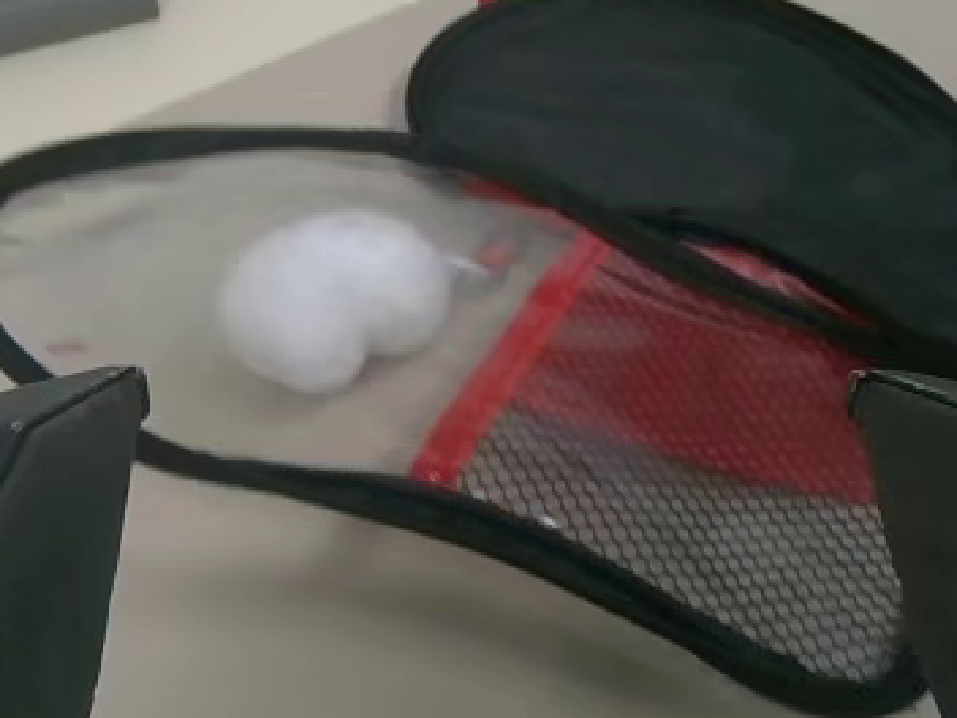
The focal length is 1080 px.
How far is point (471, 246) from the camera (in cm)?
36.5
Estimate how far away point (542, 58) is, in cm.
45.7
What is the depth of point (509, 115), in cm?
42.3
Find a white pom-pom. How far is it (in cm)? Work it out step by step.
Location: (333, 292)
Edge pixels: (232, 349), (430, 247)
Apparent size = sqrt((430 - 232)**2 + (349 - 247)**2) = 223 px
Real size ~ 6.9 cm
Depth = focal length * real size / apparent size = 1080 * 6.9 / 223 = 33.4 cm
